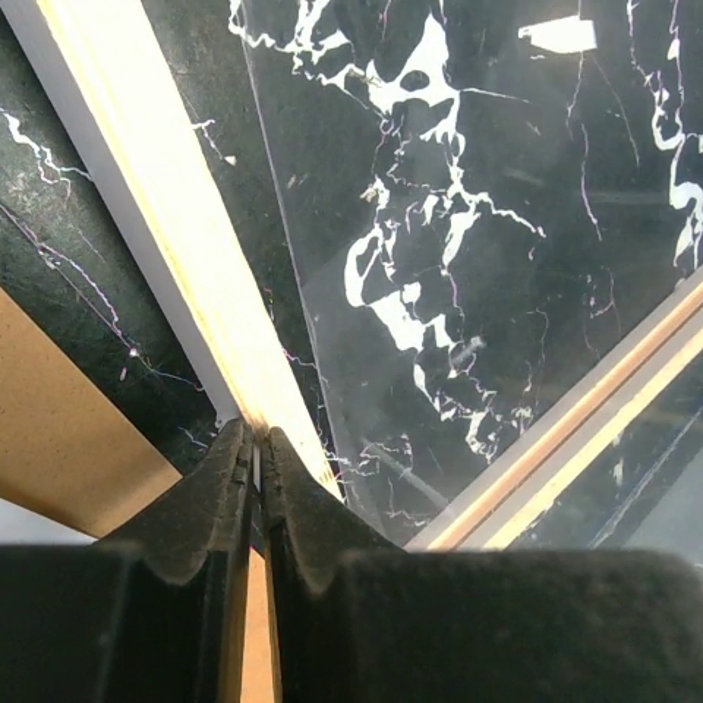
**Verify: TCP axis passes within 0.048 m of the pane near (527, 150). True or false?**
false

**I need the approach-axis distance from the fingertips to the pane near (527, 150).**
The pane near (527, 150): 0.092 m.

